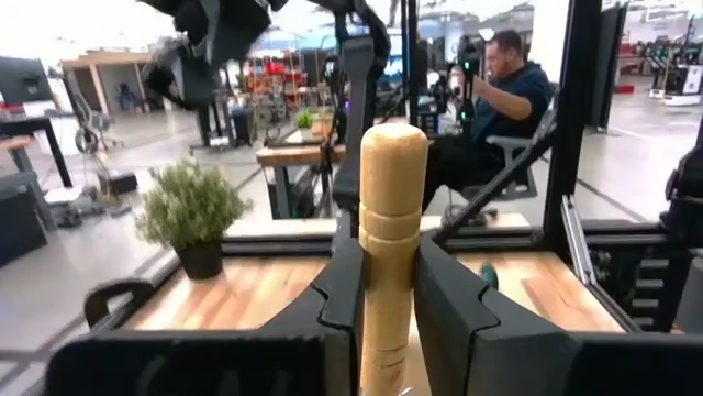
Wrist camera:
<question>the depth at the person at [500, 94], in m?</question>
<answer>1.89m, roughly.</answer>
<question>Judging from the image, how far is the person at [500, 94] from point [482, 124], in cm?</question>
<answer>~21cm</answer>
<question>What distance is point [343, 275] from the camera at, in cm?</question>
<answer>About 8cm from the camera.</answer>
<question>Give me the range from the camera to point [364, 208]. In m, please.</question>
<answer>Estimated at 0.10m.</answer>
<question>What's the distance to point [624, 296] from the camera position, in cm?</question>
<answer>It's roughly 69cm from the lens.</answer>
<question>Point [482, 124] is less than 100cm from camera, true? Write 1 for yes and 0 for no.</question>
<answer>0</answer>
